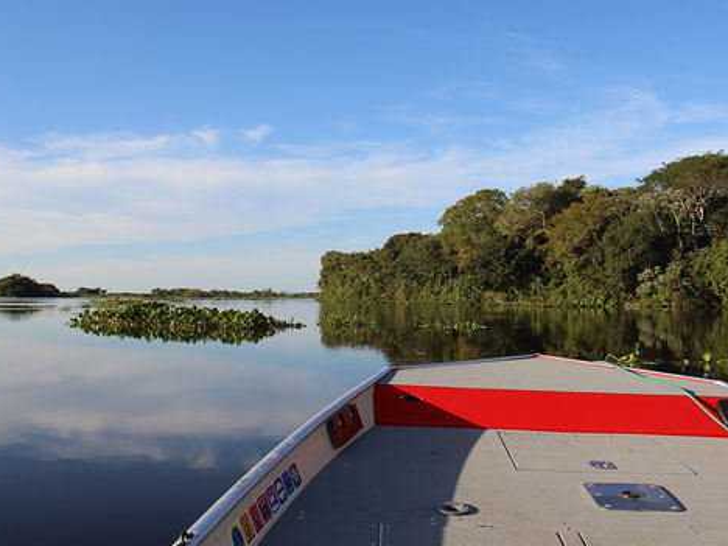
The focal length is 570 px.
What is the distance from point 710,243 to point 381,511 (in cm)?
3256

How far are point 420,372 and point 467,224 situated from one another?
44168mm

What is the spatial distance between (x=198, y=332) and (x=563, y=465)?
16080mm

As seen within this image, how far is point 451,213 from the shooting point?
4941 centimetres

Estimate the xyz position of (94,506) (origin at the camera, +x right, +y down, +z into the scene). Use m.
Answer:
(-1.81, 1.57, 3.75)

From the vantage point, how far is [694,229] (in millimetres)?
30357

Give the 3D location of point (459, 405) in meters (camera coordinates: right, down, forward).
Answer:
(0.63, 0.88, 3.89)

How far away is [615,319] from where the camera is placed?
2308 centimetres

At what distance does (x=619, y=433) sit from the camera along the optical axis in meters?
3.75

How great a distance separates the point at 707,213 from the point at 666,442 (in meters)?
31.1

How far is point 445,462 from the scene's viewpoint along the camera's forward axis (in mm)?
3107

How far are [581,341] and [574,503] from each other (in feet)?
44.0

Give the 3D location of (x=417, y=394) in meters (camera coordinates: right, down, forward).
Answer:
(0.36, 0.83, 3.94)

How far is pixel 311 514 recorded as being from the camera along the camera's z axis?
7.80ft

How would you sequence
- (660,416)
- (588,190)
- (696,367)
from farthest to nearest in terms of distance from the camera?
(588,190) → (696,367) → (660,416)

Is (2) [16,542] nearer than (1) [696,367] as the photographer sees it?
Yes

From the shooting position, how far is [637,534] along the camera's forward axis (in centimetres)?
222

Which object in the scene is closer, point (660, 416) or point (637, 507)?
point (637, 507)

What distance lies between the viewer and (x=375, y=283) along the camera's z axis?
51.7 m

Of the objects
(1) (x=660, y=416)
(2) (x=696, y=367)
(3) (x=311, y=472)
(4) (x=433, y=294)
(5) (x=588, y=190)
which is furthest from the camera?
(4) (x=433, y=294)

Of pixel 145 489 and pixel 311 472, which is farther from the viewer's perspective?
pixel 145 489

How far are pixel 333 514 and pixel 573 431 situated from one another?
6.58 feet

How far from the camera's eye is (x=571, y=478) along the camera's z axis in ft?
9.43
